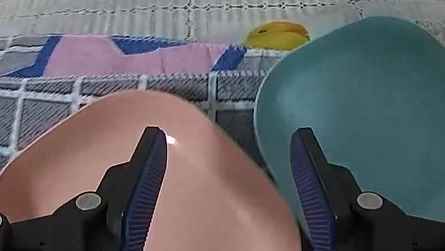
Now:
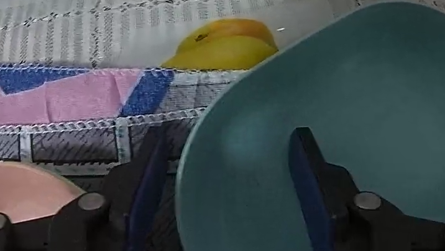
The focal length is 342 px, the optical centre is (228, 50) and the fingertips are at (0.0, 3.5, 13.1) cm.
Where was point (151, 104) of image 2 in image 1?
[231, 65]
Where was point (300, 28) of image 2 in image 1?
[325, 31]
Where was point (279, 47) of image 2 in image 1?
[310, 40]
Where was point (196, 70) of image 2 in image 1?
[261, 48]
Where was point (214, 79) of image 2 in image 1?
[271, 54]
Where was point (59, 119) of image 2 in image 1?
[170, 71]
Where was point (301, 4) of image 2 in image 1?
[325, 16]
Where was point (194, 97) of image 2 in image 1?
[258, 64]
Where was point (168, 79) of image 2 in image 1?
[243, 52]
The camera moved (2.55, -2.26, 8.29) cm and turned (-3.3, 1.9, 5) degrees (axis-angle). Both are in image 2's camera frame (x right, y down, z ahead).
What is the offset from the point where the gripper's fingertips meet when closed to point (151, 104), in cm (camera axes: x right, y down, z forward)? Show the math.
Match in image 1: (231, 65)
Lens distortion: small
With the camera's turn undone = (231, 65) rotated by (3.3, -1.9, -5) degrees = (220, 45)
Parallax in x = 220 - 151 = 69 px
Pixels from centre = 220 - 228 = -8 px
Depth = (focal length * move right - pixels from centre * move ahead) / parallax = (342 * 2.55 - (-8) * 8.29) / 69 = (872.1 - (-66.32)) / 69 = 938.42 / 69 = 13.6 cm
Right of the camera = (x - centre x) * depth / focal length = (151 - 228) * 13.6 / 342 = -3.1 cm
Down from the camera = (y - centre y) * depth / focal length = (104 - 50) * 13.6 / 342 = 2.1 cm
Offset = (right, down, depth) - fingertips = (-3.1, 2.1, 13.6) - (0.0, 3.5, 13.1) = (-3.1, -1.4, 0.5) cm
Between the fingers? maybe
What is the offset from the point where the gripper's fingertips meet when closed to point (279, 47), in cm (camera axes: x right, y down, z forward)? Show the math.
Match in image 1: (310, 40)
Lens distortion: small
With the camera's turn undone = (310, 40) rotated by (3.3, -1.9, -5) degrees = (296, 14)
Parallax in y = 14 - 47 = -33 px
Pixels from centre = 14 - 50 = -36 px
Depth = (focal length * move down - pixels from centre * move ahead) / parallax = (342 * (-2.26) - (-36) * 8.29) / (-33) = (-772.92 - (-298.44)) / (-33) = -474.48 / (-33) = 14.4 cm
Right of the camera = (x - centre x) * depth / focal length = (279 - 228) * 14.4 / 342 = 2.1 cm
Down from the camera = (y - centre y) * depth / focal length = (47 - 50) * 14.4 / 342 = -0.1 cm
Offset = (right, down, depth) - fingertips = (2.1, -0.1, 14.4) - (0.0, 3.5, 13.1) = (2.1, -3.6, 1.3) cm
Between the fingers? no
